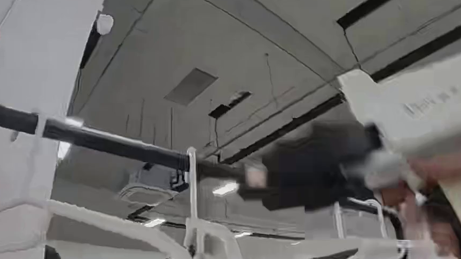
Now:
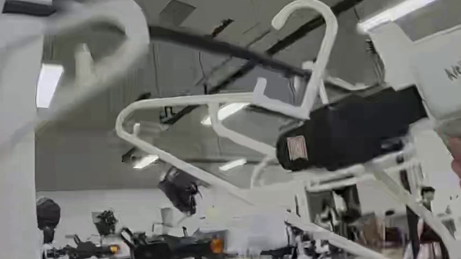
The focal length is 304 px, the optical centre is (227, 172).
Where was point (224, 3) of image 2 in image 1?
[244, 75]
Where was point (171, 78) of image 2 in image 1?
[186, 145]
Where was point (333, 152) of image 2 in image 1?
moved
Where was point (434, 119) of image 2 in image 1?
moved
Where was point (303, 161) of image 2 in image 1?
moved
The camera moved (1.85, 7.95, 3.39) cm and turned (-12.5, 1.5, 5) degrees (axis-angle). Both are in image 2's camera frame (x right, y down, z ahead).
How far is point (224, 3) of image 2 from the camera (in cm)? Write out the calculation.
In image 1: (244, 75)
Lens distortion: too large to triangulate
Estimated depth ≈ 356.1 cm
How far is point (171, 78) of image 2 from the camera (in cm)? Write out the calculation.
In image 1: (186, 145)
Lens distortion: small
With the camera's turn undone = (186, 145) rotated by (12.5, -1.5, -5) degrees = (171, 80)
Shift in y = 80 - 78 = 2 px, too small to triangulate
Estimated depth ≈ 489.9 cm
